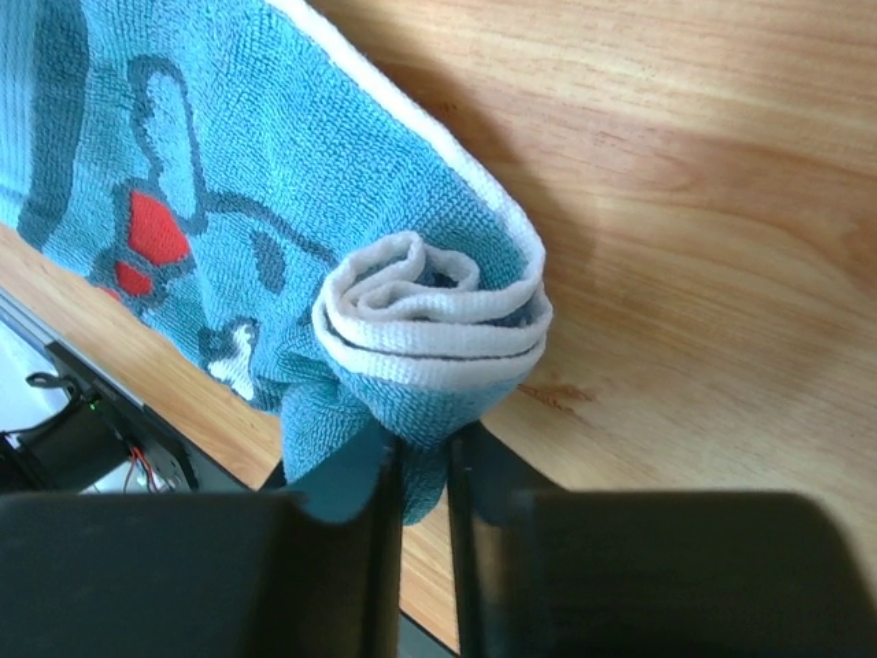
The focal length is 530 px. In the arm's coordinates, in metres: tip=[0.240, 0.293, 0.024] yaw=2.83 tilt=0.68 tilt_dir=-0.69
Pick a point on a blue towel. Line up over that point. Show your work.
Blue towel: pixel (208, 156)
Where the gripper would land: (451, 377)
Gap right in the image ≈ -0.077 m
Gap up in the image ≈ 0.055 m
Image right, in the arm's axes = (cos(yaw), sin(yaw)) = (cos(2.83), sin(2.83)) = (-0.952, 0.307)
Image up, in the arm's axes = (-sin(yaw), cos(yaw)) = (-0.307, -0.952)
Move = gap right * image right + gap up * image up = -0.077 * (-0.952, 0.307) + 0.055 * (-0.307, -0.952) = (0.056, -0.076) m
Target = tip + move = (0.240, 0.293) + (0.056, -0.076) = (0.296, 0.217) m
Length of the move = sqrt(0.056^2 + (-0.076)^2) = 0.094 m
Lined up before the move (within 0.02 m)? 0.094 >= 0.02, so no
